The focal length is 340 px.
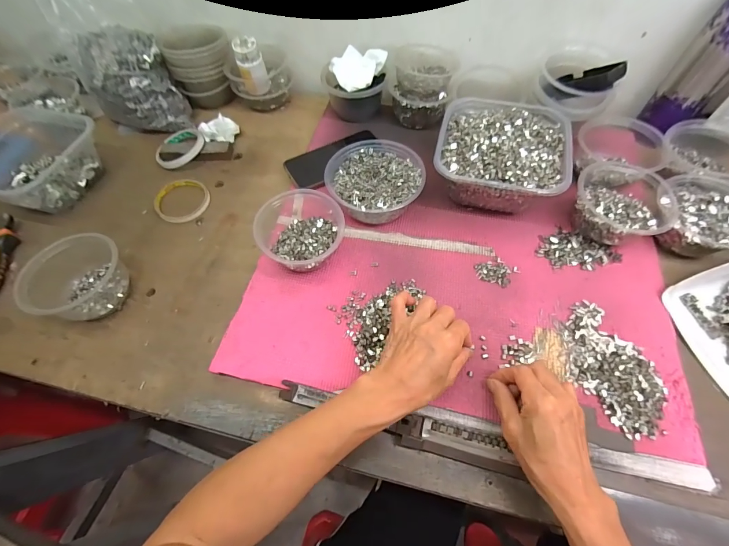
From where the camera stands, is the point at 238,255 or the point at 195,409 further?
the point at 238,255

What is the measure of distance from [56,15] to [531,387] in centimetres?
79.5

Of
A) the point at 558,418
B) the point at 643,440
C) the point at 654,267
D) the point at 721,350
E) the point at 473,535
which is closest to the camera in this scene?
the point at 558,418

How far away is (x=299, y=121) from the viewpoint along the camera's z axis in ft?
2.13

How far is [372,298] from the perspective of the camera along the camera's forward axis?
0.44 metres

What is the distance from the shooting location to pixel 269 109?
0.65 meters

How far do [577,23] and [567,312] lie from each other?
423 millimetres

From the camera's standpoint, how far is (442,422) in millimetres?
355

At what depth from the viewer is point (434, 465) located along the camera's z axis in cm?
35.5

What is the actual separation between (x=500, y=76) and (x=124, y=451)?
1156mm

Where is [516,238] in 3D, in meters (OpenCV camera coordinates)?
(0.214, -0.049, 0.480)

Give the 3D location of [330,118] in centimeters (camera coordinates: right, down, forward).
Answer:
(-6.2, -28.1, 62.1)

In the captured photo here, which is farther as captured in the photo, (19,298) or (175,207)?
(175,207)

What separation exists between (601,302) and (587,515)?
249 mm

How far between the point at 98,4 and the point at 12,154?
0.31 m

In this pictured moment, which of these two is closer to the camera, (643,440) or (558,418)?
(558,418)

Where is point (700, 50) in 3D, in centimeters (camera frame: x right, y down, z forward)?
(45.5, -30.1, 46.3)

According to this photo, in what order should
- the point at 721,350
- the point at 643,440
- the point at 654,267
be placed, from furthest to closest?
the point at 654,267
the point at 721,350
the point at 643,440

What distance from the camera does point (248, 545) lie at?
0.959 feet

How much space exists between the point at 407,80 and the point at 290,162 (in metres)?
0.23

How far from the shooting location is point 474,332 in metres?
0.41

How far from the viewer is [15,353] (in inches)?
16.97

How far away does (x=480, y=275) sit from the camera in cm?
44.8
